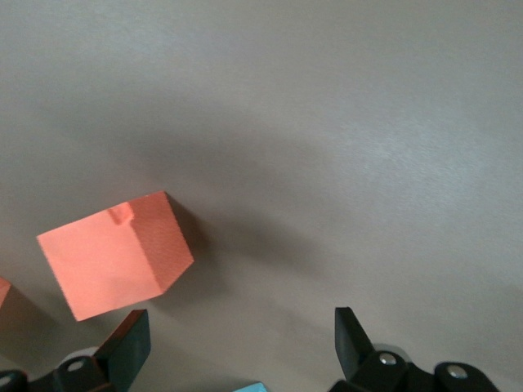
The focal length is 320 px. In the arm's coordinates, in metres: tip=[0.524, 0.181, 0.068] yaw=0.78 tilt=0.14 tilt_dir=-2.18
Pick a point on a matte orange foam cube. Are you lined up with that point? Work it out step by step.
Matte orange foam cube: at (117, 257)
Spot straight below the gripper: (261, 263)
Error right in the image ≈ -0.080 m
Error up in the image ≈ 0.020 m
Image right, in the arm's axes = (cos(yaw), sin(yaw)) = (cos(0.78), sin(0.78)) = (0.711, 0.703)
Image up, in the arm's axes = (-sin(yaw), cos(yaw)) = (-0.703, 0.711)
Move = error right × image right + error up × image up = -0.080 × (0.711, 0.703) + 0.020 × (-0.703, 0.711) = (-0.071, -0.042) m
New position = tip + move = (0.524, 0.181) + (-0.071, -0.042) = (0.453, 0.139) m
Distance to move = √((-0.071)² + (-0.042)²) = 0.082 m
Lined up (within 0.02 m)? 0.082 ≥ 0.02, so no
